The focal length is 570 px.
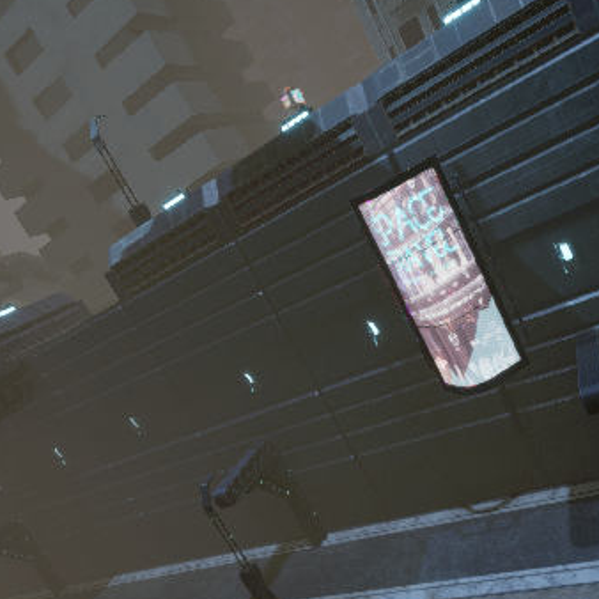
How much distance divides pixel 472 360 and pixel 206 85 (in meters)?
27.0

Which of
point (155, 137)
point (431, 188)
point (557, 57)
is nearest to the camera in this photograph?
point (557, 57)

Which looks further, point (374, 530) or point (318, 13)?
point (318, 13)

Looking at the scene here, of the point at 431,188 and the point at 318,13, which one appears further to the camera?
the point at 318,13

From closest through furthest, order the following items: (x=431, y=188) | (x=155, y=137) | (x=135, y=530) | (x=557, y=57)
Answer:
(x=557, y=57) → (x=431, y=188) → (x=135, y=530) → (x=155, y=137)

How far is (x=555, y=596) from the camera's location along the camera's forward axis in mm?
13730

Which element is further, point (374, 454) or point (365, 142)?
point (374, 454)

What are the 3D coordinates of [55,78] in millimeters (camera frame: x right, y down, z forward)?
(-15043, -13415, 37522)

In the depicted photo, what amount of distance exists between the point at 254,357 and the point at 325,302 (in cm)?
389

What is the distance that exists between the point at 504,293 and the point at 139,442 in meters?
16.9

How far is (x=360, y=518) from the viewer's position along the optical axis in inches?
846

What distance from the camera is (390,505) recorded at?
20.7m

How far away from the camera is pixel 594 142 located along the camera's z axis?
14397 mm

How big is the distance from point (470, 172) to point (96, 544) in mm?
25937

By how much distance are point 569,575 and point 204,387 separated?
46.6ft

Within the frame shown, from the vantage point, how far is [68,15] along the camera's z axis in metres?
35.5

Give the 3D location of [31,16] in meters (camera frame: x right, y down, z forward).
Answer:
(-15.95, -16.59, 36.54)

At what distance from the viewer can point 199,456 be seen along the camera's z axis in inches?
928

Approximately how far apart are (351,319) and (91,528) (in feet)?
62.4

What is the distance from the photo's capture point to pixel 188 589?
2377 cm

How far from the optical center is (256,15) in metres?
60.5

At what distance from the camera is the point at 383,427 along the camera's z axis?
19489 mm

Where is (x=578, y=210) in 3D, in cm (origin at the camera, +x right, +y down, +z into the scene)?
(748, -230, 1518)
